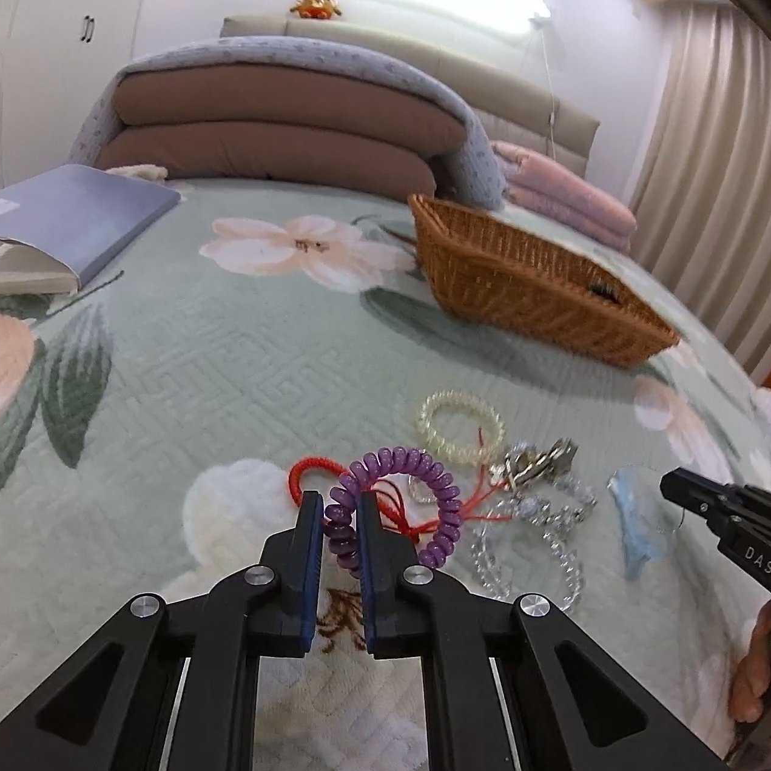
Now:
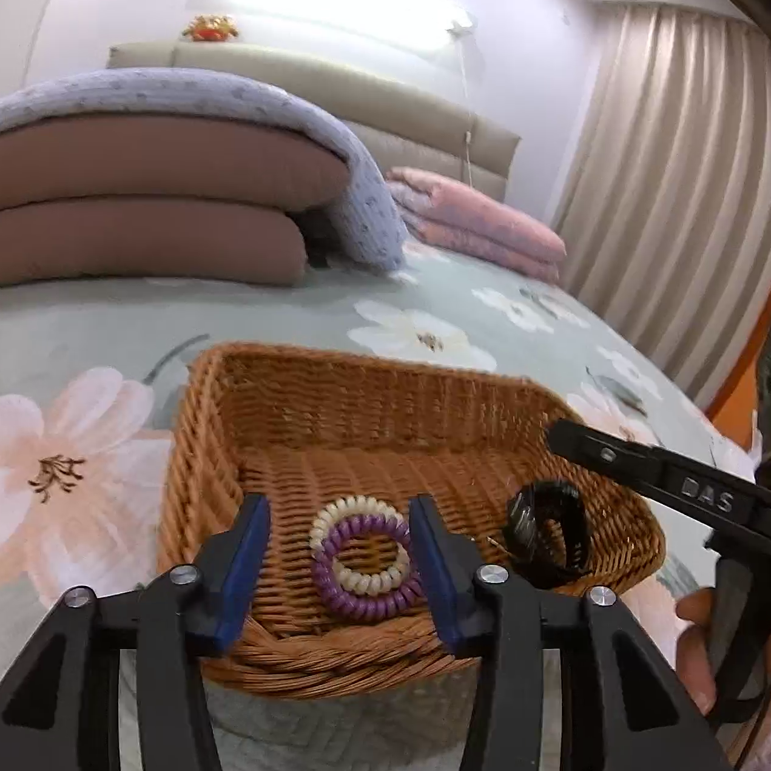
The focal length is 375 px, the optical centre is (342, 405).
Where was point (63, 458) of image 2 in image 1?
[311, 240]
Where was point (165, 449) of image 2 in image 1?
[379, 247]
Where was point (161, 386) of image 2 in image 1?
[363, 227]
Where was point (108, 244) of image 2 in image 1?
[293, 156]
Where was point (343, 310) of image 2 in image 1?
hidden
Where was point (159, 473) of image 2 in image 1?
[379, 253]
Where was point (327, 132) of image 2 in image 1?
[451, 102]
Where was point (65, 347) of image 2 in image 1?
[280, 205]
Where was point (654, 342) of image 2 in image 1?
[716, 321]
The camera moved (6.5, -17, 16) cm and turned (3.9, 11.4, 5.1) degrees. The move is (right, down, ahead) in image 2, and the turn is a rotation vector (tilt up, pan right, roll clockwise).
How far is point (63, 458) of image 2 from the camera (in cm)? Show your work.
In image 1: (311, 240)
Lens distortion: too large to triangulate
Estimated depth ≈ 19.0 cm
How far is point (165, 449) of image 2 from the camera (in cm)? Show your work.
In image 1: (379, 247)
Lens distortion: too large to triangulate
Estimated depth ≈ 22.4 cm
